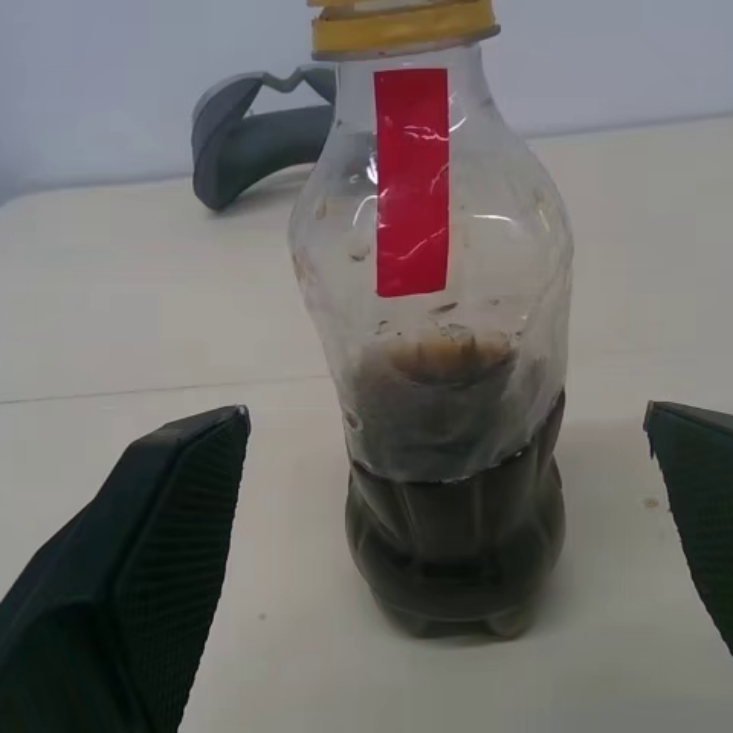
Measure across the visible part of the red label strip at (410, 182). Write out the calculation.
Actual span ≈ 1.2 cm
Opposite edges: (378, 183), (447, 182)
Span in the image = √((447 − 378)² + (183 − 182)²) = 69 px
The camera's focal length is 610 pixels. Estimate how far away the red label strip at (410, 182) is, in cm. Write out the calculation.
Distance from the camera = focal length × actual span / span in the image = 610 × 1.2 / 69 = 10.6 cm
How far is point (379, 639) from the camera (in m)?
0.171
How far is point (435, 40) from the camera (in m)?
0.095
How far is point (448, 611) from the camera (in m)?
0.158
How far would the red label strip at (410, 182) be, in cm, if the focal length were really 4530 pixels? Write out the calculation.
Distance from the camera = focal length × actual span / span in the image = 4530 × 1.2 / 69 = 78.8 cm
